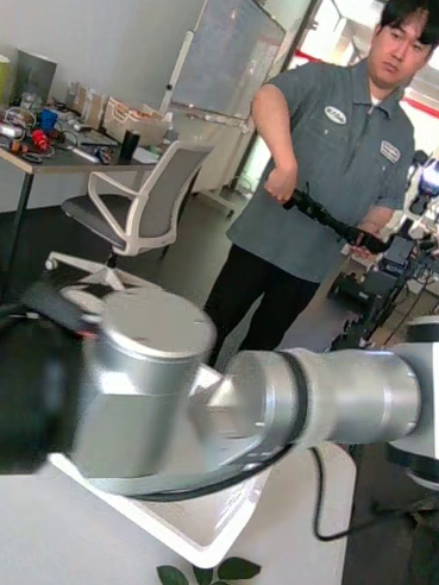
Q1. closer to camera: point <223, 502> or point <350, 205>? Reply in plain English.
A1. The nearer to the camera, of point <223, 502> and point <350, 205>, is point <223, 502>.

Q2. Is point <387, 161> less than 1 m from the camera? Return a boolean.
A2. false

Q3. Would point <332, 233> be more than 1 m from the camera in this shot? Return a boolean.
A3. true

Q4. Tell me if point <132, 158> is beyond 1 m from the camera. Return a boolean.
A4. true

Q5. how about point <381, 353>, is it farther than 0.2 m from the camera
Return a boolean.
A5. true

Q6. Tell me how far into the scene point <369, 274> sits, measured from the camera. Reply in plain English.
A6. Point <369, 274> has a depth from the camera of 1.08 m.

Q7. Give the 3D distance separating point <132, 158> and point <369, 274>. Reply in plain English.
A7. The straight-line distance between point <132, 158> and point <369, 274> is 1.84 m.

